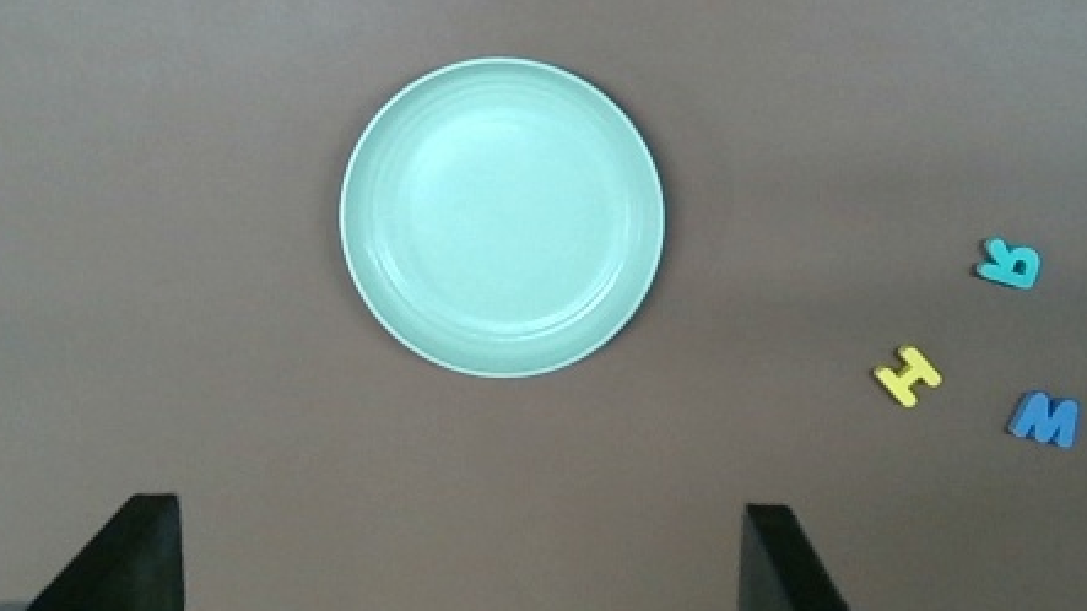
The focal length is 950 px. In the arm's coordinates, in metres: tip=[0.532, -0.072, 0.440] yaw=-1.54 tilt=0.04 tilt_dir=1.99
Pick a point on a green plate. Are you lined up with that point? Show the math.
Green plate: pixel (501, 192)
Spot straight below the gripper: (536, 217)
Offset right in the image: about -0.022 m
Offset up in the image: about 0.016 m
Image right, in the arm's axes = (cos(yaw), sin(yaw)) = (cos(-1.54), sin(-1.54)) = (0.031, -1.000)
Image up, in the arm's axes = (-sin(yaw), cos(yaw)) = (1.000, 0.031)
Move = offset right * image right + offset up * image up = -0.022 * (0.031, -1.000) + 0.016 * (1.000, 0.031) = (0.015, 0.022) m
Target = tip + move = (0.532, -0.072) + (0.015, 0.022) = (0.547, -0.050) m
Distance to move = sqrt(0.015^2 + 0.022^2) = 0.027 m
Lined up (within 0.02 m)? 0.027 >= 0.02, so no
